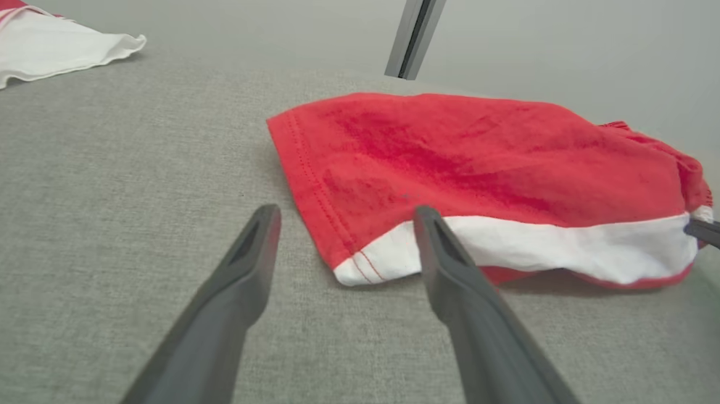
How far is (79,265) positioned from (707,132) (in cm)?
127.6

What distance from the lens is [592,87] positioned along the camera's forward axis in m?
0.773

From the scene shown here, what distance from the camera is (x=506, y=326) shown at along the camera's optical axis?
0.067 metres

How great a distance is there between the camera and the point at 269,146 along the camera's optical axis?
239 mm

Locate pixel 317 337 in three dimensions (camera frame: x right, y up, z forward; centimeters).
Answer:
(-1.9, -5.9, 15.7)

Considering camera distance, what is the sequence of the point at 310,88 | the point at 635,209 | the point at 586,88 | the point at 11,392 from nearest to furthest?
the point at 11,392 → the point at 635,209 → the point at 310,88 → the point at 586,88

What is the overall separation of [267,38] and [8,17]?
398mm

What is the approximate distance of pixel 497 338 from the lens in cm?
6.6

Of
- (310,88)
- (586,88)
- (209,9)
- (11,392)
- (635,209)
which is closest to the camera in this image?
(11,392)

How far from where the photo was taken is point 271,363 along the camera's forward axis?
146mm

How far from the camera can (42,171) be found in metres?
0.184

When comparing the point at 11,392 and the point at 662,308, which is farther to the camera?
the point at 662,308

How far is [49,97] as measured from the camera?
0.231 meters

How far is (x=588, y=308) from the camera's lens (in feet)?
0.662

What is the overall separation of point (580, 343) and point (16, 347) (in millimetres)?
252

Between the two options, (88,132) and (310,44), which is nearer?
(88,132)

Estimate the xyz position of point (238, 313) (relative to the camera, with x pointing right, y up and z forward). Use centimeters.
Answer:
(-2.6, -2.4, 7.6)

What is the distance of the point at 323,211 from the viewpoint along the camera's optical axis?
0.633 feet

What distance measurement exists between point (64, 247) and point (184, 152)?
0.274 ft

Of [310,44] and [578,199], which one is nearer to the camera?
[578,199]

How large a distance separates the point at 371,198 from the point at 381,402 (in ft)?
0.313

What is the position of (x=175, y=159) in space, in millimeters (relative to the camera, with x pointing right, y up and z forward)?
(-112, 26, 212)

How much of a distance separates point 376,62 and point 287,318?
622 millimetres
